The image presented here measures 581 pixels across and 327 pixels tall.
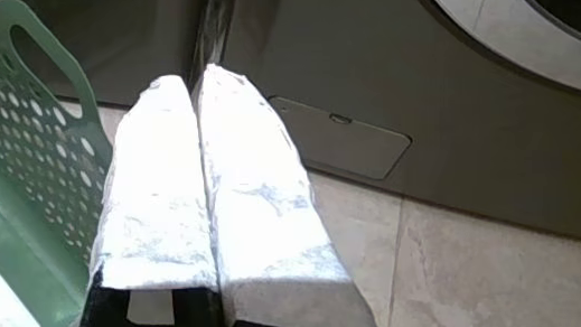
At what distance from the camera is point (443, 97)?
77.3 centimetres

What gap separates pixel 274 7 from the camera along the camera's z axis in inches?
27.87

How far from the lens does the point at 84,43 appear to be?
826mm

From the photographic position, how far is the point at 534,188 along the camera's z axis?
35.45 inches

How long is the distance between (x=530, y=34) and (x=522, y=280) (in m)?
0.428

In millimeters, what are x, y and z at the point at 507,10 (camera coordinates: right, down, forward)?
(172, -126, 632)

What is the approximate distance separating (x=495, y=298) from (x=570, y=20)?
0.430 metres

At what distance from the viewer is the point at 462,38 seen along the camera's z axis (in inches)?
26.91

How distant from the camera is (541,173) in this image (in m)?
0.869

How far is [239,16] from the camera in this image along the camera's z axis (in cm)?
74.6

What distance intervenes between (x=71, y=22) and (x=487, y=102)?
45.3cm

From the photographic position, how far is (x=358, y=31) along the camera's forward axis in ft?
2.331

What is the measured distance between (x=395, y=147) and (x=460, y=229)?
0.189 meters

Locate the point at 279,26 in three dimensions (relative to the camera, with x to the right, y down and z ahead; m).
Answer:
(-0.014, -0.138, 0.731)

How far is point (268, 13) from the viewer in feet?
2.370

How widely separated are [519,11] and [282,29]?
217mm

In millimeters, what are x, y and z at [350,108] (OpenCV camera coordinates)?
(61, -62, 818)
